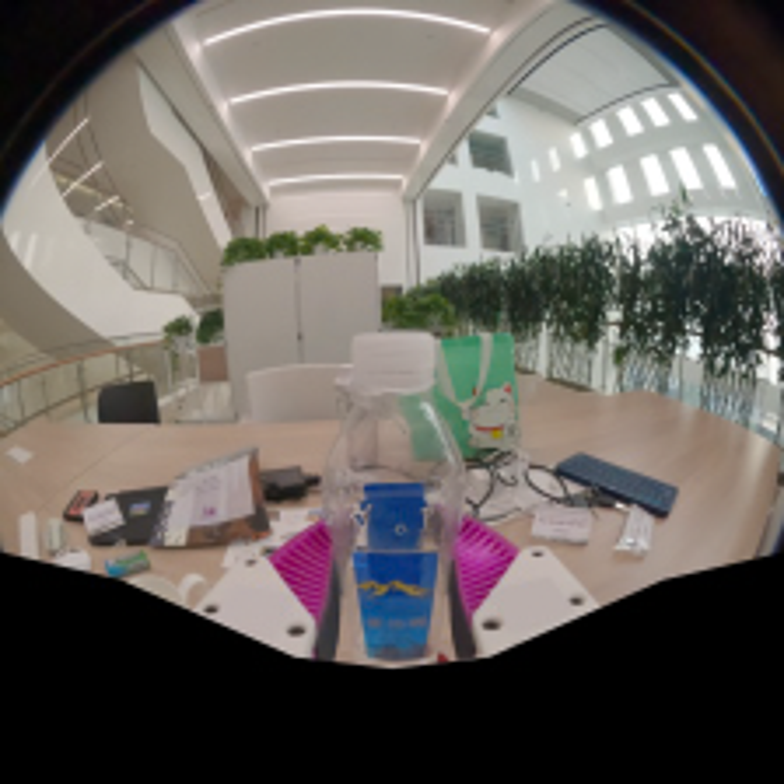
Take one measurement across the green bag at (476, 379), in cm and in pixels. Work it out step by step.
Physical size ≈ 23.9 cm
Endpoints: (476, 337), (476, 453)
Size in pixels = 453 − 337 = 116 px
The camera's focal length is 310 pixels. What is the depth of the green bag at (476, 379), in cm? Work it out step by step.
Depth = focal length × physical size ÷ size in pixels = 310 × 23.9 ÷ 116 = 63.9 cm
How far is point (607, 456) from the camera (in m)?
0.561
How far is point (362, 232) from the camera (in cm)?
280.9
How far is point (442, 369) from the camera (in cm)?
59.9
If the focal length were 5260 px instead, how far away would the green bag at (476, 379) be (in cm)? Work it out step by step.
Depth = focal length × physical size ÷ size in pixels = 5260 × 23.9 ÷ 116 = 1083.7 cm
